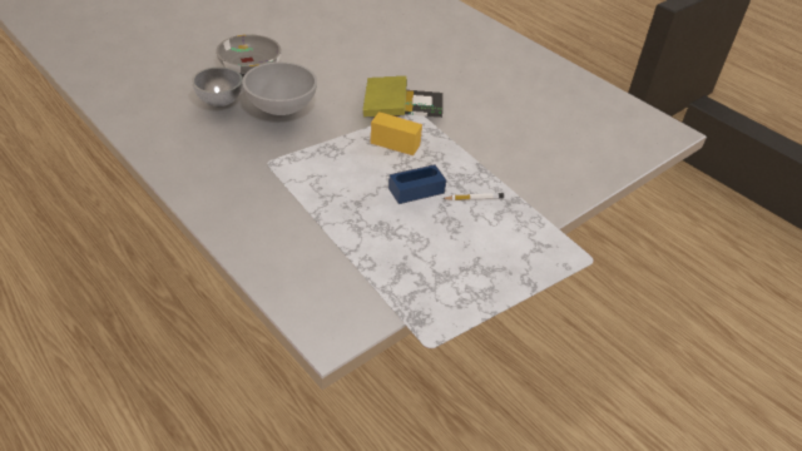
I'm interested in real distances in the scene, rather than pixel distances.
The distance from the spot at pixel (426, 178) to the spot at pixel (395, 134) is 11.9 centimetres.
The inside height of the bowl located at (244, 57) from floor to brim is 3.0 centimetres.
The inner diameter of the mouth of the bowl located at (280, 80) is 12.2 centimetres.
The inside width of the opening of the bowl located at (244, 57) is 11.5 centimetres.
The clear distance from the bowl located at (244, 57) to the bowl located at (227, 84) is 3.2 centimetres.
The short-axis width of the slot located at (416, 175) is 2.1 centimetres.
